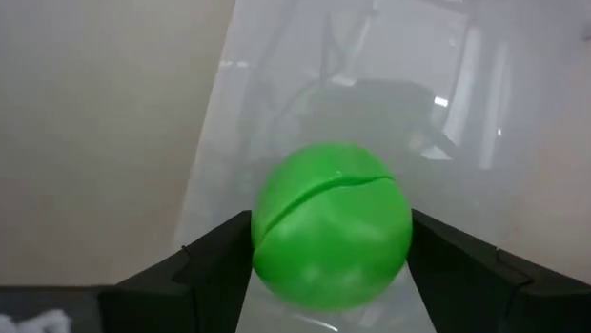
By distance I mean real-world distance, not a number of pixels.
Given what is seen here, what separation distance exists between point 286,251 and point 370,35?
0.281 feet

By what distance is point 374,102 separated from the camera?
120 mm

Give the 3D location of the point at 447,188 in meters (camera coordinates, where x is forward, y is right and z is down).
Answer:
(0.120, 0.060, 0.009)

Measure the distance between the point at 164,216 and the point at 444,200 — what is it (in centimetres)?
11.9

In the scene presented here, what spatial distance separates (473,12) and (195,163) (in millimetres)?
122

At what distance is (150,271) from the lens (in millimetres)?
64

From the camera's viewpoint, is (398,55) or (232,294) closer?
(232,294)

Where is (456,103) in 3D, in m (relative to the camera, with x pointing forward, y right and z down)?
(0.116, 0.060, -0.024)

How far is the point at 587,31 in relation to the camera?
108 millimetres

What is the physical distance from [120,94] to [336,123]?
9.4 cm

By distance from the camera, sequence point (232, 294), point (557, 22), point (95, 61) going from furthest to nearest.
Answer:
point (95, 61), point (557, 22), point (232, 294)

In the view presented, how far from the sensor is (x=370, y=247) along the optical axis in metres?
0.082

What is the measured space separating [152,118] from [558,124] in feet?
0.524

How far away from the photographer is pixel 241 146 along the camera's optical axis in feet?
0.427

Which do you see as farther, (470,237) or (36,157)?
(36,157)

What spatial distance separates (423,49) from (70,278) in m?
0.190

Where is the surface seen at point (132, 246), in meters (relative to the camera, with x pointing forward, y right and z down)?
(0.142, -0.076, 0.037)

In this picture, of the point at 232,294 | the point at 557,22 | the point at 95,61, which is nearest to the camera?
the point at 232,294

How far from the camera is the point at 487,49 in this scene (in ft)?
0.368

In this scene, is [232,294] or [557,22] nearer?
[232,294]

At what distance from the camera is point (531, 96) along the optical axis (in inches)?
4.43

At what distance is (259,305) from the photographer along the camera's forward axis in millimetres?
136

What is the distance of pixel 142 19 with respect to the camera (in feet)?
0.419
